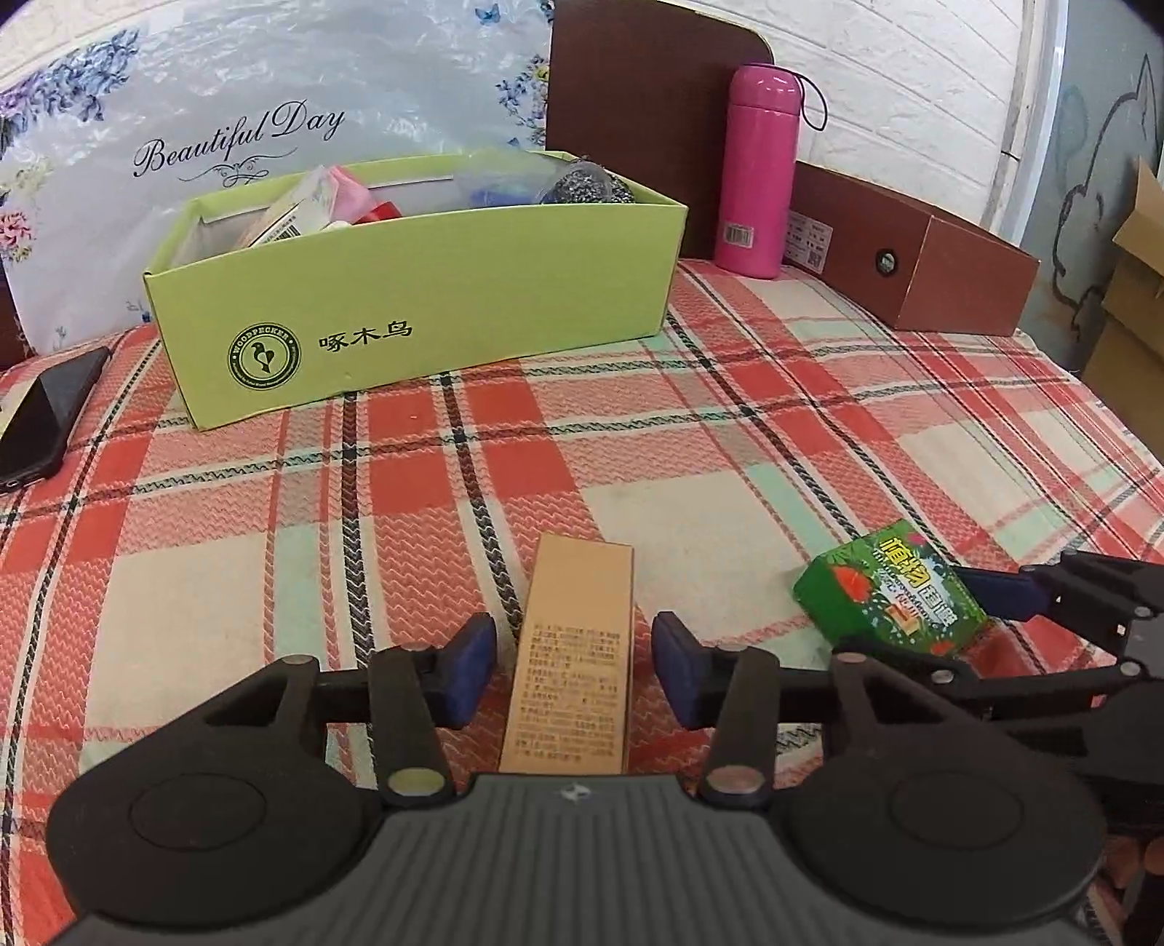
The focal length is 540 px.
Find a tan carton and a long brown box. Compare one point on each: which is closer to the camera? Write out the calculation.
Tan carton: pixel (574, 654), depth ≈ 14.0 cm
Long brown box: pixel (923, 255), depth ≈ 34.2 cm
Depths: 14.0 < 34.2
Answer: tan carton
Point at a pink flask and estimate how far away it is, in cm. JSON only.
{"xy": [760, 170], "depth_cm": 37.4}
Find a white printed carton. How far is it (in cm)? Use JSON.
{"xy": [279, 217], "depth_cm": 20.3}
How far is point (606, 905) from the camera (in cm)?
4.1
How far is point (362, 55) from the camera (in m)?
0.27
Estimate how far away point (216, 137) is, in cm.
26.4
